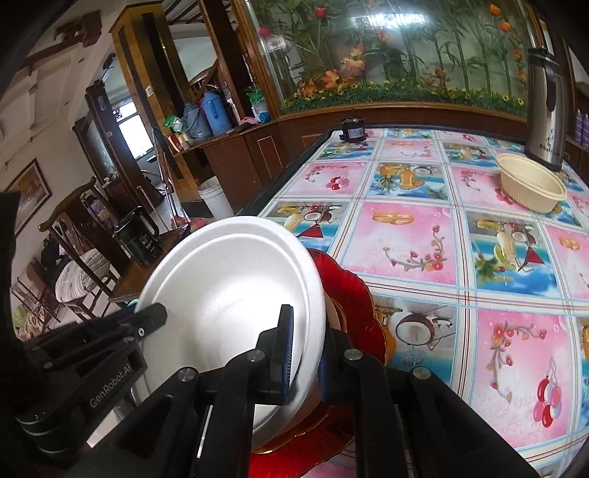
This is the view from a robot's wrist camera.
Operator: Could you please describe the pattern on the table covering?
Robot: It has a grid of pink and blue squares printed with pictures such as cups and sprigs of red berries.
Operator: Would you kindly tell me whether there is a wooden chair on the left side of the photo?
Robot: Yes, there is.
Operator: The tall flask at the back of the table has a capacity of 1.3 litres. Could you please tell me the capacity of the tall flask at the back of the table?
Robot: 1.3 litres.
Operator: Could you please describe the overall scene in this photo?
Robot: A black gripper is at a white bowl, with red scalloped dishware behind it, beside a table covered with a colourful cloth. A cream basket and a tall flask stand further back on the table. Behind it are wooden furnishings, a glass panel with plants and flowers, and a chair off to the left.
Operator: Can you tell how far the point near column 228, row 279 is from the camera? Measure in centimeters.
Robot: approximately 17.2 cm
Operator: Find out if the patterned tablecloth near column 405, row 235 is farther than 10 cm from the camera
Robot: yep
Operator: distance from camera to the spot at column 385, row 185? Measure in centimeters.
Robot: approximately 33.1 cm
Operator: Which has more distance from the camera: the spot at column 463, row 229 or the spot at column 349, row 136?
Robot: the spot at column 349, row 136
